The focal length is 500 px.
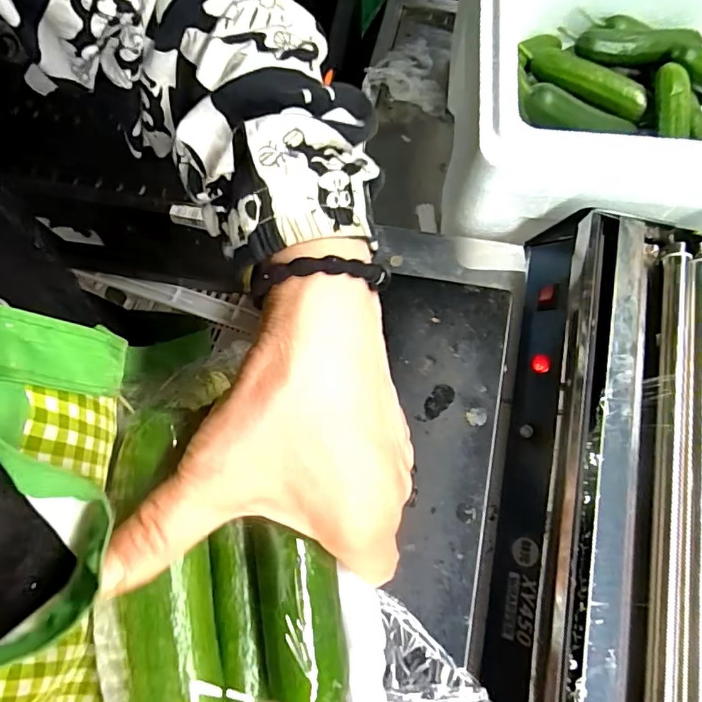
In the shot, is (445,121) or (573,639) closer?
(573,639)

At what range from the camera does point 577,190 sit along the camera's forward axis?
0.350m

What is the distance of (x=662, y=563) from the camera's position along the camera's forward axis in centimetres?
29.6

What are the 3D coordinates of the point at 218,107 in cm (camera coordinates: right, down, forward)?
(-5.2, -9.5, 19.5)

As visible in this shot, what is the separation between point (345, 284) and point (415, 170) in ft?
1.383

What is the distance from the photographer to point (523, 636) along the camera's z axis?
31.0 cm

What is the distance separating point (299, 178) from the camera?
184 mm

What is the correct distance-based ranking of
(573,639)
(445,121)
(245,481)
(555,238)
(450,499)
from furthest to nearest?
(445,121), (555,238), (450,499), (573,639), (245,481)

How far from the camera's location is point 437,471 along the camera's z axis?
0.345 meters

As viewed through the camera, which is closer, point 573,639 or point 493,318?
point 573,639

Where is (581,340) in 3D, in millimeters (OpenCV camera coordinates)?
(146, -7, 315)

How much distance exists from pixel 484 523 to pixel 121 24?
1.091 feet

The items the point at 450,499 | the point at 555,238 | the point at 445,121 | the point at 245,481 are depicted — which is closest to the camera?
the point at 245,481

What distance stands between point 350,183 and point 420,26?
52.2 cm

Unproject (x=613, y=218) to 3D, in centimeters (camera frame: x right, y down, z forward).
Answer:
(17.9, -9.0, 34.0)

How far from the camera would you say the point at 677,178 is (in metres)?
0.340

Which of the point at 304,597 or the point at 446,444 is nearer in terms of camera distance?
the point at 304,597

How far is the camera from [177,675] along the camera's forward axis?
0.578 feet

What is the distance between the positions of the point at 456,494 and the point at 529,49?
45.3cm

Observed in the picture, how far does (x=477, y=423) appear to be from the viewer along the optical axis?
353 mm

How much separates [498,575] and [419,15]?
60.8cm

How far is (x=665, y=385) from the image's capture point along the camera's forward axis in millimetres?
313

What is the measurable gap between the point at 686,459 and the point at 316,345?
0.867 ft
